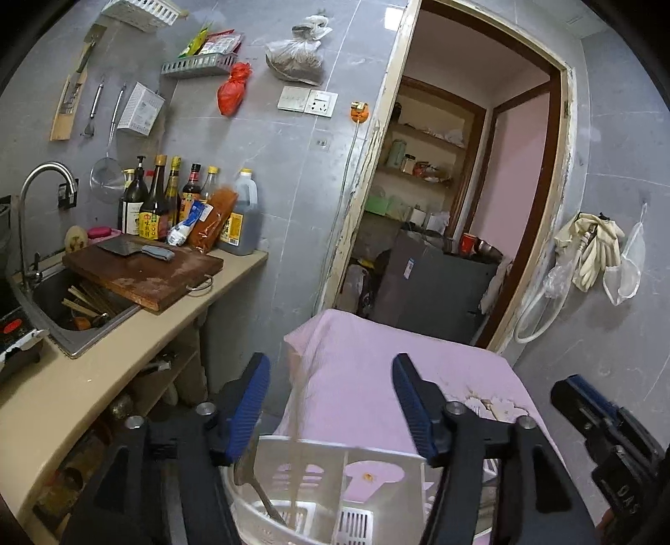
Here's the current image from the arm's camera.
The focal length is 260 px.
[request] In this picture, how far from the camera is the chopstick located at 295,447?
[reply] 5.6 in
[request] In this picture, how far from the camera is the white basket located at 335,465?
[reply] 5.7 in
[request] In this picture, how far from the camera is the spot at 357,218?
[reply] 30.0 in
